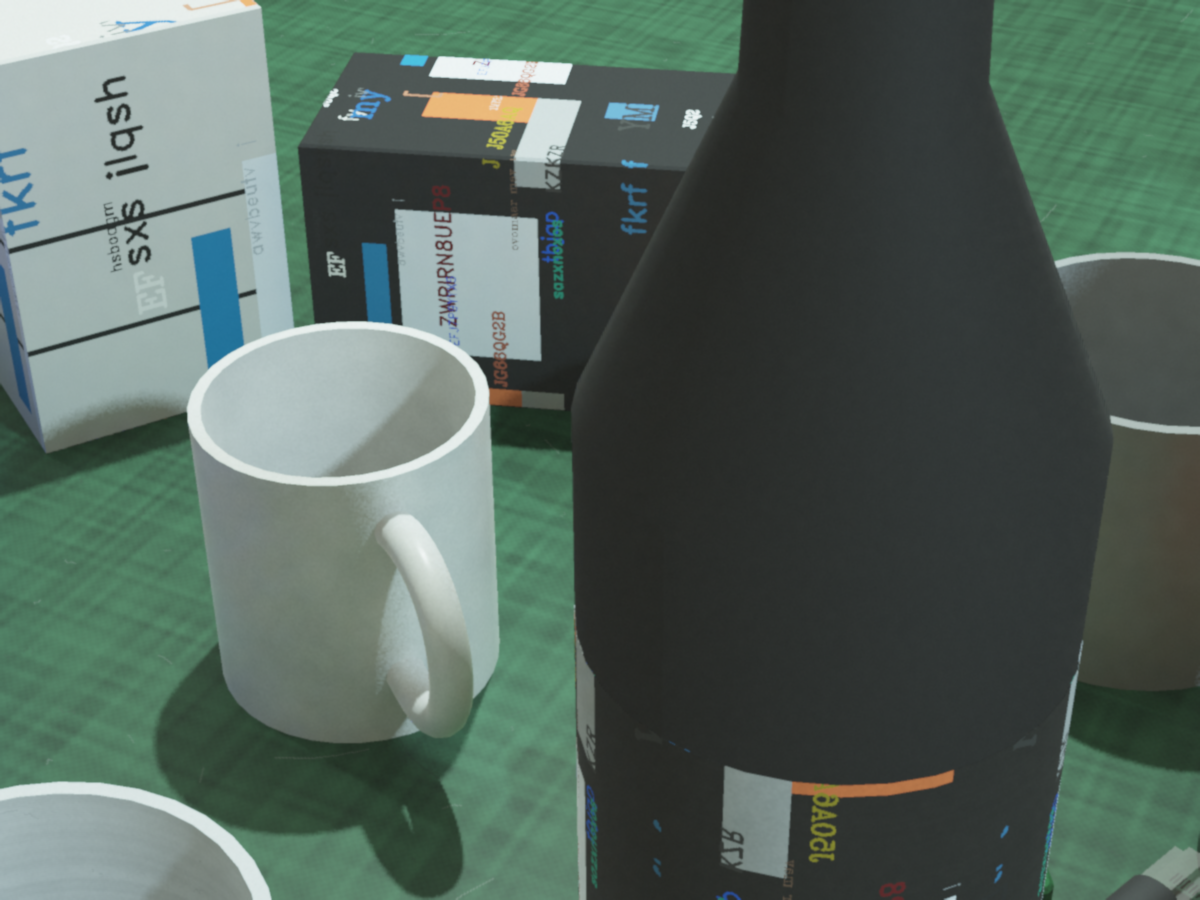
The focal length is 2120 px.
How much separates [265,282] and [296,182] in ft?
0.466

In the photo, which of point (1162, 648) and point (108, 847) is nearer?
point (108, 847)

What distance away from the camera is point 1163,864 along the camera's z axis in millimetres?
468

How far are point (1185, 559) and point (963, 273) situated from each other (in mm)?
267

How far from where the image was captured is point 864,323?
0.262m

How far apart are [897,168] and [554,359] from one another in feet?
1.223

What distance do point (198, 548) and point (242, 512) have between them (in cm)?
10.2

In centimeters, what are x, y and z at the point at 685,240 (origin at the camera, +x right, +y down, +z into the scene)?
(1.1, -2.7, 27.5)

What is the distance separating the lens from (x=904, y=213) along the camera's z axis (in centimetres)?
26.0

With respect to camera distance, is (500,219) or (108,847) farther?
(500,219)

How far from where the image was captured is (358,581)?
1.608 ft

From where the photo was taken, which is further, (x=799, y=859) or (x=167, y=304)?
(x=167, y=304)

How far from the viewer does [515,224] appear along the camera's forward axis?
0.604 metres

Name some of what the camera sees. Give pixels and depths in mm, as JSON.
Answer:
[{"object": "mug", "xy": [349, 538], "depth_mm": 483}]

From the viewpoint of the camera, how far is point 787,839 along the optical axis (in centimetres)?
29.6

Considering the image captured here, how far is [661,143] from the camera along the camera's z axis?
59.9 centimetres

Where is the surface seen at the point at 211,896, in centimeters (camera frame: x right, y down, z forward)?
(-7.2, 8.3, 39.3)

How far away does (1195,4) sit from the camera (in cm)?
89.3
